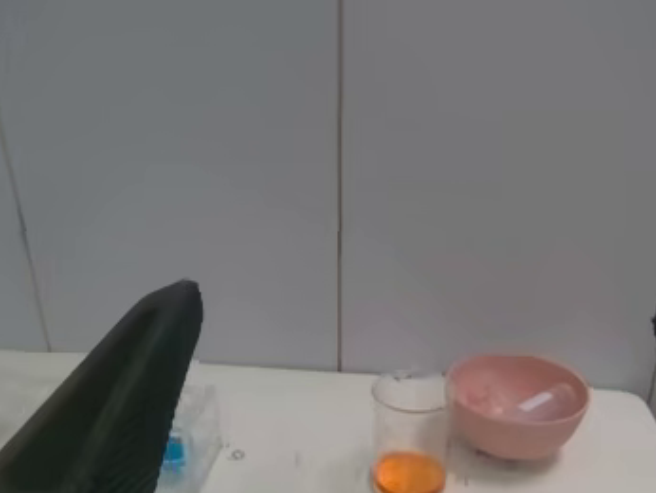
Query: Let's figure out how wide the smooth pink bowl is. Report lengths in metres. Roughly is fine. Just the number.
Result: 0.15
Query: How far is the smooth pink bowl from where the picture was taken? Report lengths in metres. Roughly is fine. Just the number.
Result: 0.71
